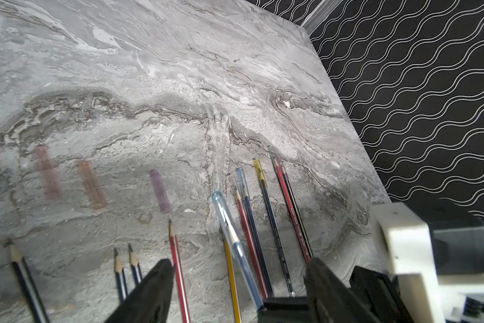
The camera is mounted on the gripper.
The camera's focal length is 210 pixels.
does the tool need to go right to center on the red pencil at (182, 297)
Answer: No.
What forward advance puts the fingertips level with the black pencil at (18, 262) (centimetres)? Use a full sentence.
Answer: Projected onto the approach axis, the distance from the fingertips to the black pencil at (18, 262) comes to 4.6 centimeters.
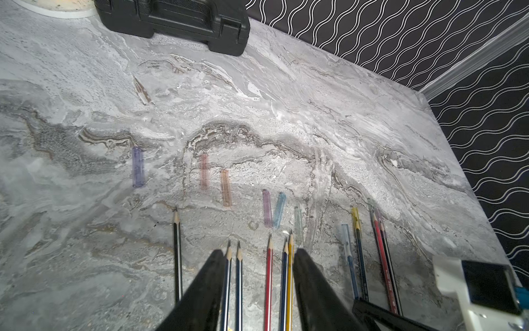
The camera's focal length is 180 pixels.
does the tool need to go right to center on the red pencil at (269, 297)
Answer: Yes.
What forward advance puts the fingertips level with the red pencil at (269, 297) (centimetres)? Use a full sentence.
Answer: Projected onto the approach axis, the distance from the fingertips to the red pencil at (269, 297) comes to 6.0 centimeters.
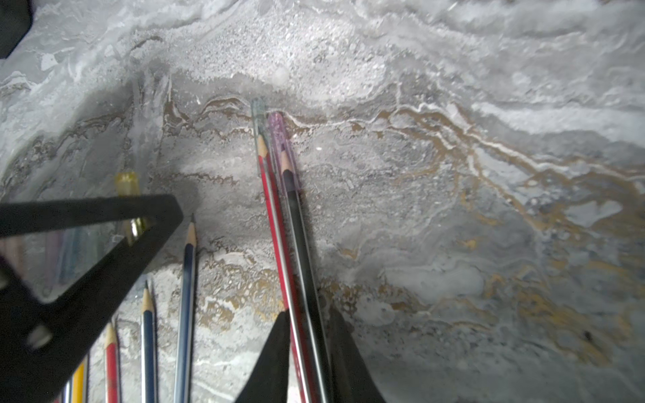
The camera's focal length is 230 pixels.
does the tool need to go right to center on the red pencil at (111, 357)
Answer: No.
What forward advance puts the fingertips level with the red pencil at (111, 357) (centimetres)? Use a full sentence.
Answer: Projected onto the approach axis, the distance from the fingertips to the red pencil at (111, 357) comes to 2.8 centimeters.
